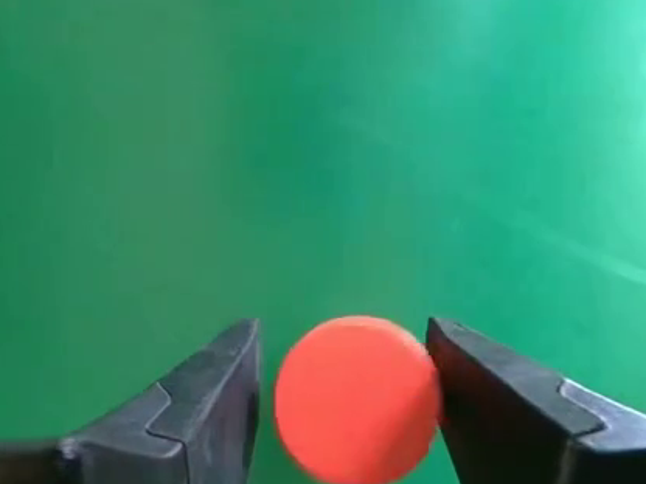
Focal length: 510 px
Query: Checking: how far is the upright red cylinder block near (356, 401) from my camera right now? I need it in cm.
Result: 8.4 cm.
